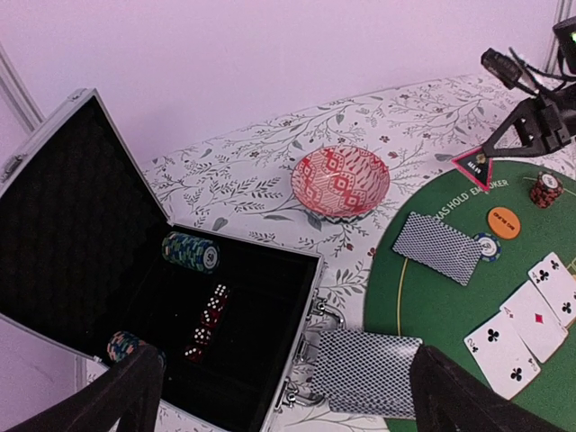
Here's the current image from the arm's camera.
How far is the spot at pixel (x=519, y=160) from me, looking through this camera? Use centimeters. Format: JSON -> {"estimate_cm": 39.2}
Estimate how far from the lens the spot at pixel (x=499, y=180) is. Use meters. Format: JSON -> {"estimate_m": 0.376}
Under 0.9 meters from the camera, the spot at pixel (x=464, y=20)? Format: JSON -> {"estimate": true}
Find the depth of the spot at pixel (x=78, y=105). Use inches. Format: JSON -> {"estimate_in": 8.3}
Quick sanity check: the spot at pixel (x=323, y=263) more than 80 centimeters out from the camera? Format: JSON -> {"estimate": false}
